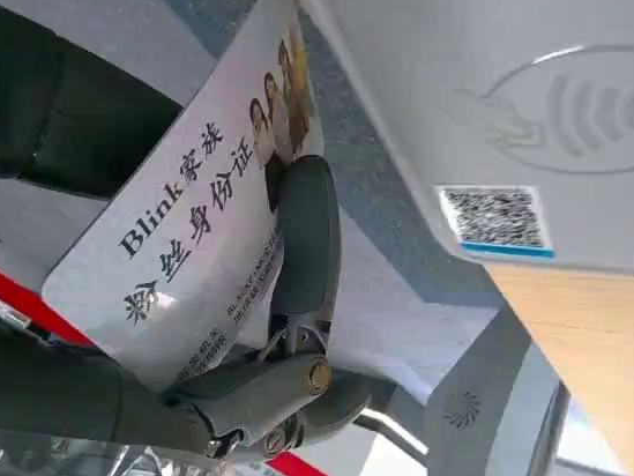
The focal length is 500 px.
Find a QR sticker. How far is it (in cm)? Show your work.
Position in the image: (493, 216)
Endpoints: (446, 220), (543, 222)
Apparent size = √((543 − 446)² + (222 − 220)²) = 97 px
Physical size ≈ 2.2 cm
Distance = focal length × physical size ÷ apparent size = 500 × 2.2 ÷ 97 = 11.3 cm
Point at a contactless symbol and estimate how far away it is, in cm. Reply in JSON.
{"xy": [589, 105], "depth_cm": 8.0}
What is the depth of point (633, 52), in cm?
7.0
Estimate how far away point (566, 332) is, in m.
0.202
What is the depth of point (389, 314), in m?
2.311
